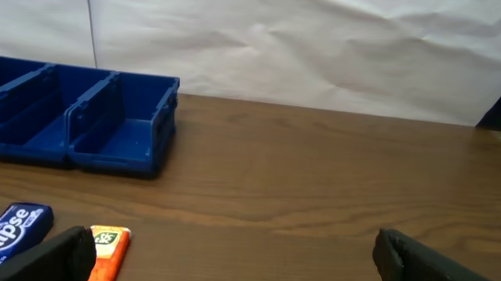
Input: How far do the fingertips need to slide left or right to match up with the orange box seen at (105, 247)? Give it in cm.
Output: 11.7 cm to the left
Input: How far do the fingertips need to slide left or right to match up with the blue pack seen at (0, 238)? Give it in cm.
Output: 20.0 cm to the left
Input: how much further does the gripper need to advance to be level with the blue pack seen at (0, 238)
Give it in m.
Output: Roughly 0.103 m
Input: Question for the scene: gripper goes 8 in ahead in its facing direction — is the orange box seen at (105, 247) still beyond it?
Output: No
